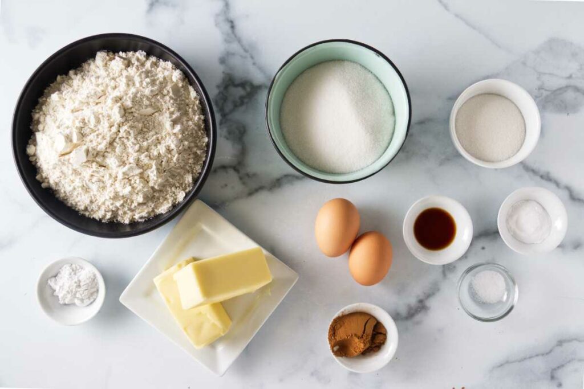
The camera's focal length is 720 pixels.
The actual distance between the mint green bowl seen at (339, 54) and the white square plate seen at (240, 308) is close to 28.2 centimetres.
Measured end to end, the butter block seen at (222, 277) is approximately 9.0 centimetres.
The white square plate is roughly 13.6 centimetres across.
